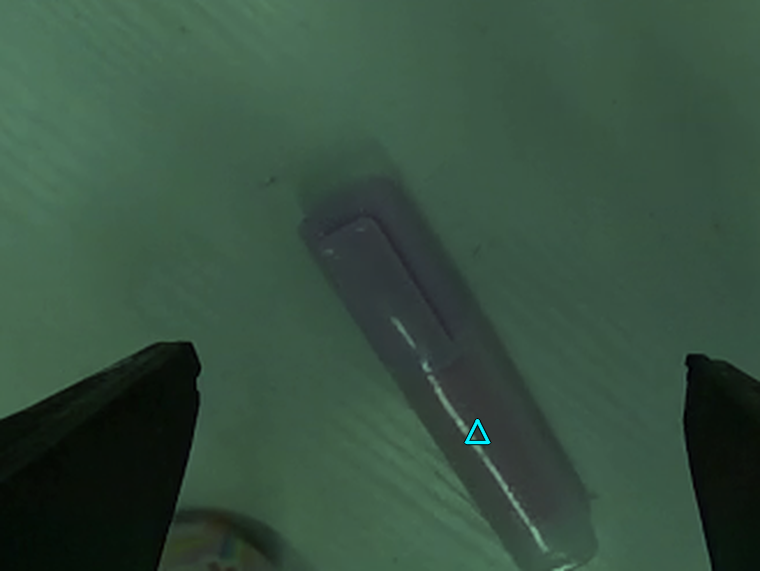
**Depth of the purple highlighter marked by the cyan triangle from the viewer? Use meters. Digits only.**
0.235

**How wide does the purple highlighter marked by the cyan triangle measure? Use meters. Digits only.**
0.028

